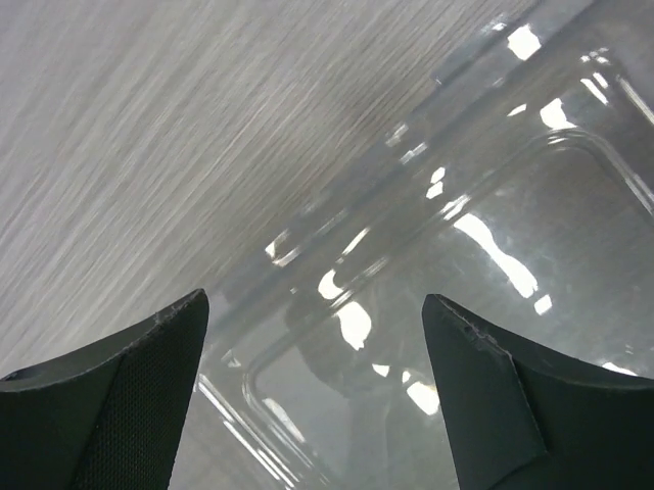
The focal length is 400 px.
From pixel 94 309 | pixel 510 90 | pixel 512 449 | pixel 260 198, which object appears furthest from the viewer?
pixel 94 309

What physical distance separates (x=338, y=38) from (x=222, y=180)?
0.119 m

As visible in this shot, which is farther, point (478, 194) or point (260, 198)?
point (260, 198)

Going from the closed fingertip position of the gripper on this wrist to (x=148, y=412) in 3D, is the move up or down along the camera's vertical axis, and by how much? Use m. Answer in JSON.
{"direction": "down", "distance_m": 0.021}

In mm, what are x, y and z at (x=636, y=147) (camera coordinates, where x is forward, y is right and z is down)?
(227, 176, -57)

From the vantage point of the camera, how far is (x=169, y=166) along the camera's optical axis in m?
0.283

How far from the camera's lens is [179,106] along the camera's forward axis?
0.890 feet

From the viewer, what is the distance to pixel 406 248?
26.6 centimetres

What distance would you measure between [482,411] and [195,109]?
25.3 centimetres

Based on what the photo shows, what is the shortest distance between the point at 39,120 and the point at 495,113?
319 millimetres

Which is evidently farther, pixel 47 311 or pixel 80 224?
pixel 47 311

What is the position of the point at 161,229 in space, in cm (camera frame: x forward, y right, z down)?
(29.7, -12.3, -1.3)

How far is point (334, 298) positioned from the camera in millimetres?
285

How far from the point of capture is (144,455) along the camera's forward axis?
0.091 m

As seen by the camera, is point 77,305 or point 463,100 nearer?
point 463,100

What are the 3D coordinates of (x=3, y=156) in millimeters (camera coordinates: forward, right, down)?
(308, -252, -70)

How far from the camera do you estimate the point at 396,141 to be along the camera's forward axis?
0.250 m

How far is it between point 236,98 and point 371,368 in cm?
21.0

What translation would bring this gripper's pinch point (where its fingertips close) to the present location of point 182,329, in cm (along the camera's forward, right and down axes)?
(-3.3, -3.9, 0.6)

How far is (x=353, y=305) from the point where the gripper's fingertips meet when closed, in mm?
138

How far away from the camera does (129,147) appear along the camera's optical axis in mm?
286

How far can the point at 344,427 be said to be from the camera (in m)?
0.310

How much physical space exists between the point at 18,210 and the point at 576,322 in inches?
16.55

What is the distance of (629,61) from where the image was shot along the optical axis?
0.712 ft

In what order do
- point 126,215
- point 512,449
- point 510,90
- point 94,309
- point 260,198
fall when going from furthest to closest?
point 94,309 → point 126,215 → point 260,198 → point 510,90 → point 512,449

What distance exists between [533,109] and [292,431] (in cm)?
28.6

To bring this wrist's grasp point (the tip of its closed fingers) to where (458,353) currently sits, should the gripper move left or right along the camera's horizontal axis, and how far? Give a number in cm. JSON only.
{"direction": "right", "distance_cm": 3.9}
